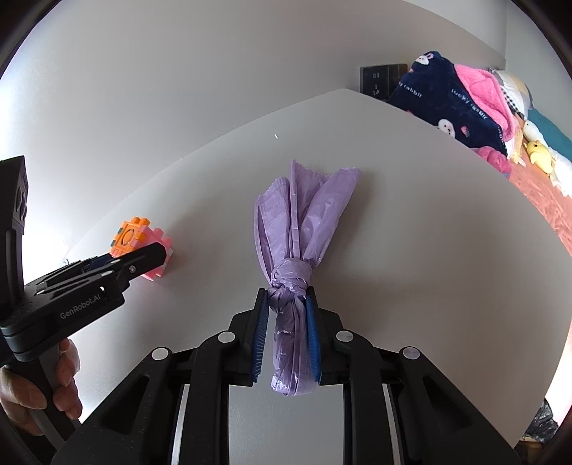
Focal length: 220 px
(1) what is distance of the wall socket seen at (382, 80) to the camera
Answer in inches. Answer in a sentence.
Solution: Looking through the camera, the wall socket seen at (382, 80) is about 13.2 in away.
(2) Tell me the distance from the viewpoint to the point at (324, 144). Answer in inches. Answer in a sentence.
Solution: The range from the camera to the point at (324, 144) is 8.9 in.
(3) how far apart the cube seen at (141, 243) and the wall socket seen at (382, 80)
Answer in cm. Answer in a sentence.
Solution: The real-world distance between the cube seen at (141, 243) and the wall socket seen at (382, 80) is approximately 49.8 cm.
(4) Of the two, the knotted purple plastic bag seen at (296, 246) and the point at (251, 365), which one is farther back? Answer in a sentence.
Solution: Of the knotted purple plastic bag seen at (296, 246) and the point at (251, 365), the one farther from the camera is the knotted purple plastic bag seen at (296, 246).
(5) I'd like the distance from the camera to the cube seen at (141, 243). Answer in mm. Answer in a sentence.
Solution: The z-distance from the camera to the cube seen at (141, 243) is 141 mm.
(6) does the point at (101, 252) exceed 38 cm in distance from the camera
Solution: no
